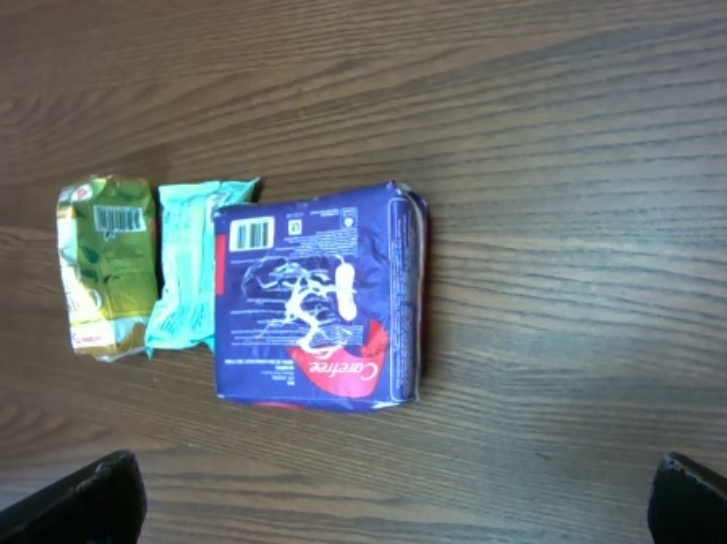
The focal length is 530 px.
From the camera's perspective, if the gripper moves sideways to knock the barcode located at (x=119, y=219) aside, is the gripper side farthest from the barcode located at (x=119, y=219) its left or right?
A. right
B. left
A
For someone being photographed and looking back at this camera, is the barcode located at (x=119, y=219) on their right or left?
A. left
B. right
B
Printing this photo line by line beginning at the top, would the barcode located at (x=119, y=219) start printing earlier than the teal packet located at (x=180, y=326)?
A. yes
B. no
A
